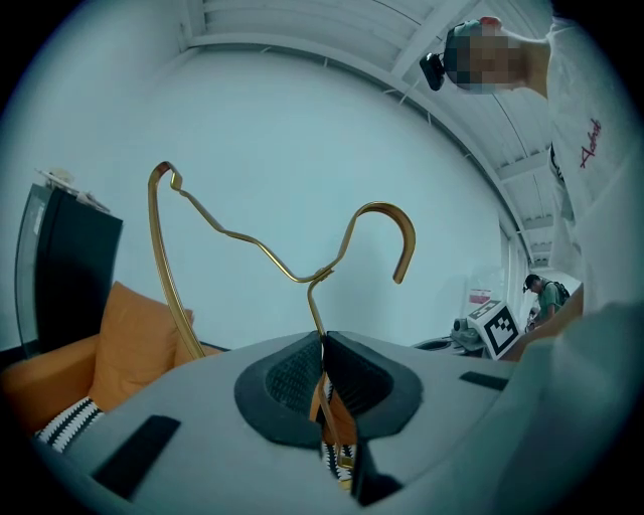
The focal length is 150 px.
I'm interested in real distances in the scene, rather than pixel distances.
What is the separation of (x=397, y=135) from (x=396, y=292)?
109.1 centimetres

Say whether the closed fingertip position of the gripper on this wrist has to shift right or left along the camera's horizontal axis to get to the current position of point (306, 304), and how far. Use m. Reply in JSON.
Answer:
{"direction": "left", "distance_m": 0.077}

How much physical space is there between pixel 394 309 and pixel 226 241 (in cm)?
84.2

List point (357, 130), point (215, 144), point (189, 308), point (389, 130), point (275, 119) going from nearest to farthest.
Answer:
point (189, 308) < point (215, 144) < point (275, 119) < point (357, 130) < point (389, 130)

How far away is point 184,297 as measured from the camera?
46.5cm

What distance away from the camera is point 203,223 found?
51.3cm

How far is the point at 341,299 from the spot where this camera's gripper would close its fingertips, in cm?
56.3

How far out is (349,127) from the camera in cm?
75.3

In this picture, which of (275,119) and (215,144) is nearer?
(215,144)

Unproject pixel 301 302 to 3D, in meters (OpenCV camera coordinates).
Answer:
(-0.089, 0.190, 0.603)

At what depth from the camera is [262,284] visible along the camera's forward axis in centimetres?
56.6

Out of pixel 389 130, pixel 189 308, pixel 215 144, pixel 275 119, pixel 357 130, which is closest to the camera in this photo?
pixel 189 308

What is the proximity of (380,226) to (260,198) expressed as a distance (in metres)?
0.586

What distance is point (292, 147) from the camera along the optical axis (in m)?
0.647

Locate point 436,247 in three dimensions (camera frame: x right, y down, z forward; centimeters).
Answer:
(73.4, -5.3, 85.2)

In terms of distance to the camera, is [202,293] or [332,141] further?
[332,141]

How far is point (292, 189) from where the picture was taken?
63.2cm

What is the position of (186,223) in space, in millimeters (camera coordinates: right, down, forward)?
(-555, -132, 489)

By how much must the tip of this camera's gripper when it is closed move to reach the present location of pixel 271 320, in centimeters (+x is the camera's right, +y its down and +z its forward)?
(-21.5, 20.4, 45.1)

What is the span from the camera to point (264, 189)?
596 mm

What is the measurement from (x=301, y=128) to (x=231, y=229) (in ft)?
2.114

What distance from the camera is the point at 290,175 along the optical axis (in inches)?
24.95

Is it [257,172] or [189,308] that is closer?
[189,308]

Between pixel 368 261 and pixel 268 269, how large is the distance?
45.2 centimetres

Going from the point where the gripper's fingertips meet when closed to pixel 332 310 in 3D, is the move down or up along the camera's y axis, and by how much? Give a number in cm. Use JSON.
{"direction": "down", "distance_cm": 18.2}

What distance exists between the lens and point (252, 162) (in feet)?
1.926

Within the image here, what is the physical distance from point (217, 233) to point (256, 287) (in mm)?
263
